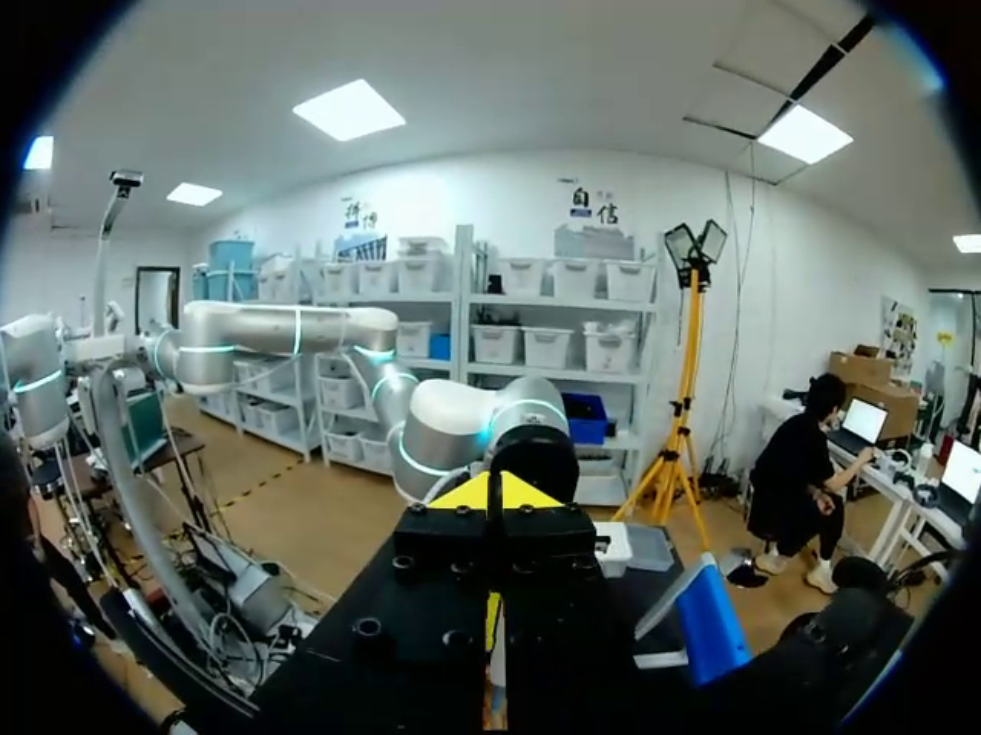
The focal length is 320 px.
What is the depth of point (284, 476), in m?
2.018
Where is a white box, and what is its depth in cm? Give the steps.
Location: (546, 345)
Edge pixels: (525, 345), (567, 349)
Span in the image = √((567 - 525)² + (349 - 345)²) = 42 px
Actual span ≈ 24.9 cm
Depth = focal length × actual span / span in the image = 320 × 24.9 / 42 = 189.7 cm
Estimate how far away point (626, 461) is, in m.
2.294
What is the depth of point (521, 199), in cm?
224.9
